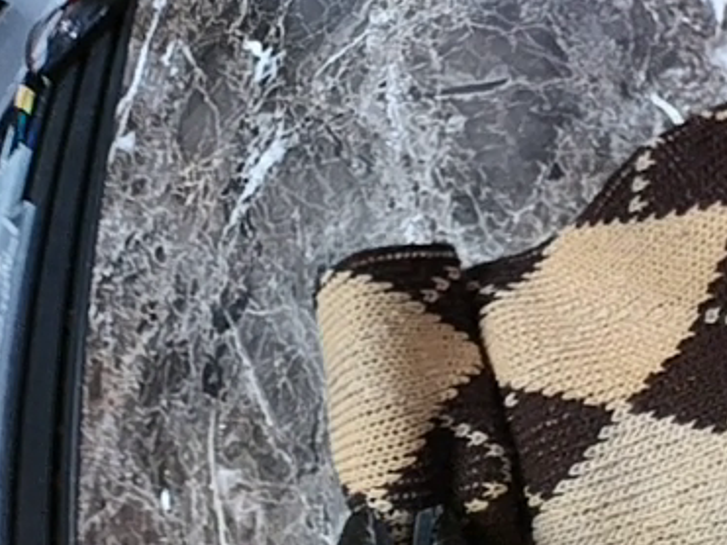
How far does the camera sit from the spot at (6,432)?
21.8 cm.
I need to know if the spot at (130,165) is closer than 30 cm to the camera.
Yes.
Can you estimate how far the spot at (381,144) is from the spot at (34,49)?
32.7 cm.
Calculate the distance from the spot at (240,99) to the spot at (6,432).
14.6 cm.
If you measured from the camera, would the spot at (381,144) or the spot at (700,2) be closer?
The spot at (700,2).
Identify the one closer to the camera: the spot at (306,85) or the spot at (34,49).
The spot at (306,85).
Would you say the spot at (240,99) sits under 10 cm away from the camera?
No.
